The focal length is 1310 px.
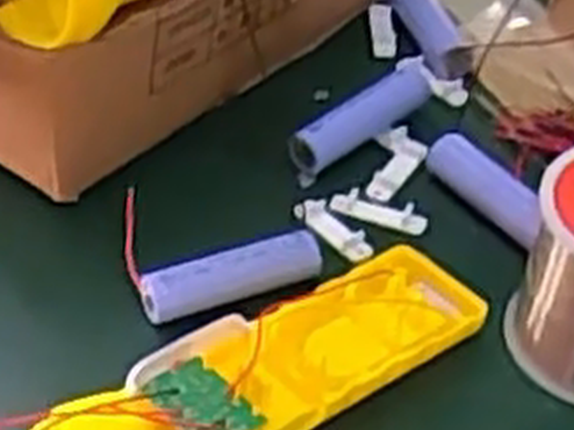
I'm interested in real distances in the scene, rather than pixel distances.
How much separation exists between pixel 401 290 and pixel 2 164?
17.2cm

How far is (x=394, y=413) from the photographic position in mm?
445

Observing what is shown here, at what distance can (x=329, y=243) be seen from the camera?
1.680 feet

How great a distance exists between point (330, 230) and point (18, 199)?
0.126m

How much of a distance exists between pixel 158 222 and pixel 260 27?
9.1 centimetres

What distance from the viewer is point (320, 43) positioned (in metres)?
0.608

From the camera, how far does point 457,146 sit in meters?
0.530

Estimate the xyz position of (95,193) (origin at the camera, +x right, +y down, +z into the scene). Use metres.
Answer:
(-0.076, -0.008, 0.519)

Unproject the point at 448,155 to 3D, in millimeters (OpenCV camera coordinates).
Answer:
(62, -23, 531)

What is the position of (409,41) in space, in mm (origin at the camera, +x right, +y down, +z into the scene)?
(54, -78, 607)

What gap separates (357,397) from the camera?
439mm

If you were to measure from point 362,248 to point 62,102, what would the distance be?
0.126 m

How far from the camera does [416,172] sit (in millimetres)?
538

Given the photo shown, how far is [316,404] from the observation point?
0.430 m

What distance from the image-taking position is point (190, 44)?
51.6 cm

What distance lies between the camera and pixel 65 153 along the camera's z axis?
0.499 meters
